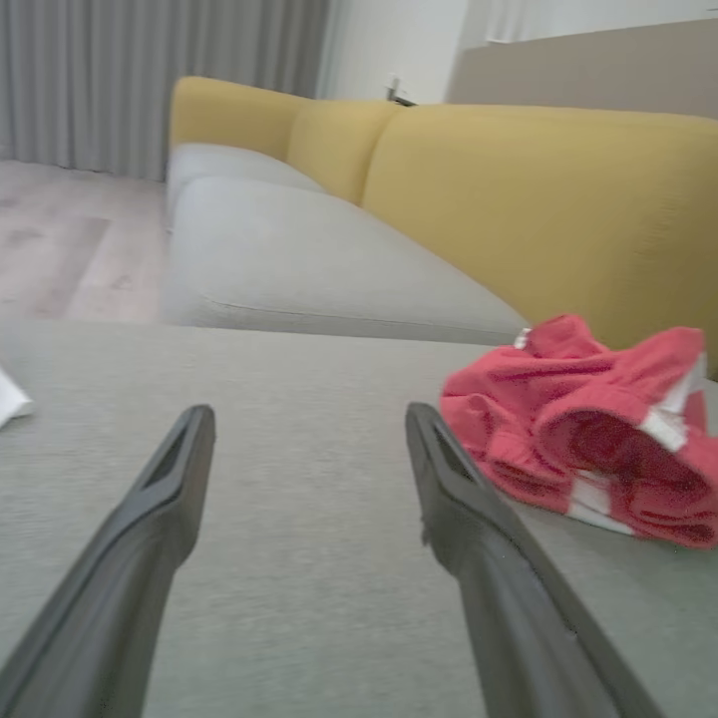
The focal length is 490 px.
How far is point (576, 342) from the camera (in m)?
0.286
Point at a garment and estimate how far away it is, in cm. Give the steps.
Location: (606, 440)
Edge pixels: (590, 523), (628, 348)
Size in the image = √((628 - 590)² + (523 - 348)²) = 179 px
Actual size ≈ 9.9 cm
Distance from the camera = focal length × actual size / size in the image = 490 × 9.9 / 179 = 27.1 cm
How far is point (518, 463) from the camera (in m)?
0.262
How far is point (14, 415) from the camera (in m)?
0.260
